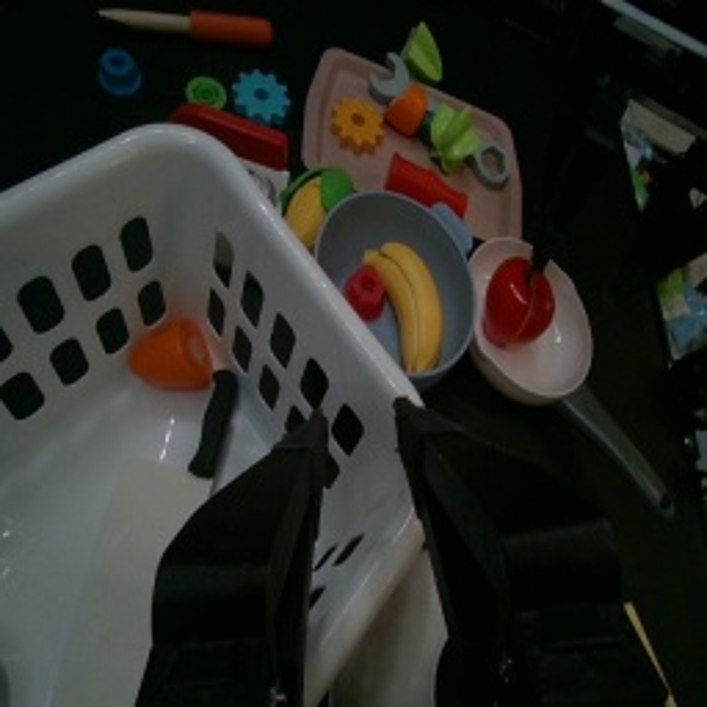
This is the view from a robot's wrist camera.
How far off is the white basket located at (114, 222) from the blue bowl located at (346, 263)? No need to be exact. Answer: 18 cm
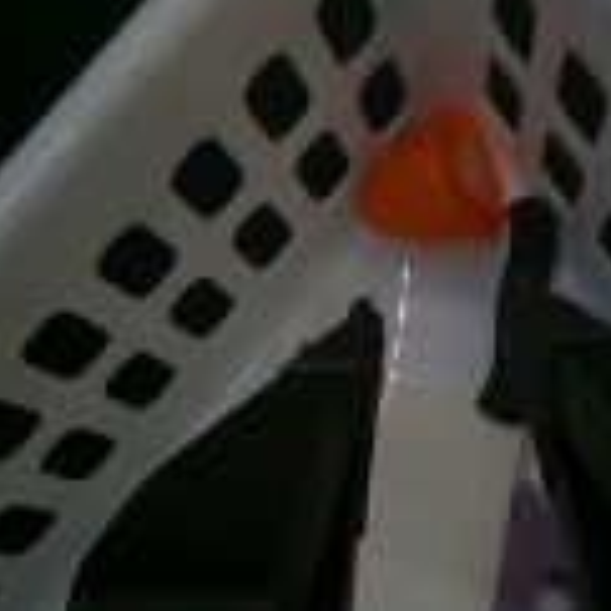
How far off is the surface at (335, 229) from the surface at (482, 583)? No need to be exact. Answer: 10 cm
